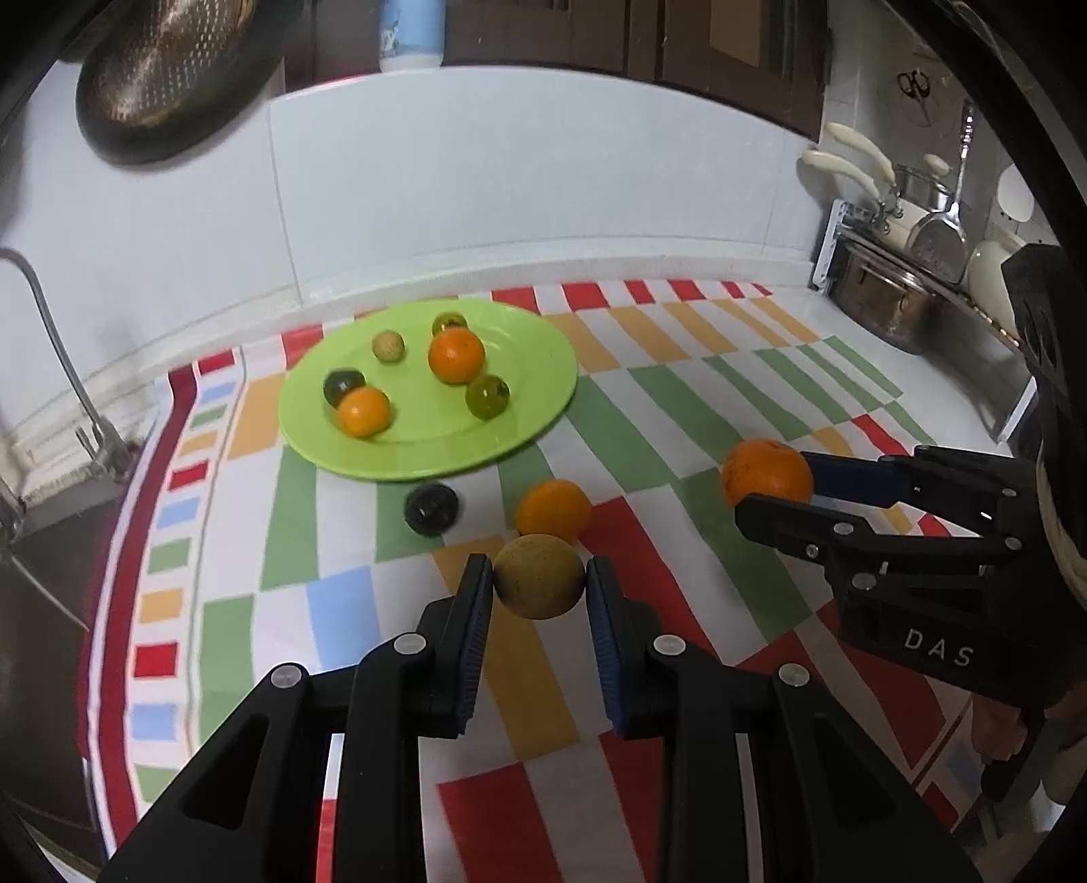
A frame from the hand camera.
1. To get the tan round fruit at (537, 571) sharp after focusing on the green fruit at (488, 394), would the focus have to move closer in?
Yes
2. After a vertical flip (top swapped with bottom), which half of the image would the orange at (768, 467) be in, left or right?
Right
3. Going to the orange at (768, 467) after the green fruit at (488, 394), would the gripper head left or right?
Right
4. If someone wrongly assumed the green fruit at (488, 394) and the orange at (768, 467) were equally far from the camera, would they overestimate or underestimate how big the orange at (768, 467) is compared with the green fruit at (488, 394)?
Overestimate
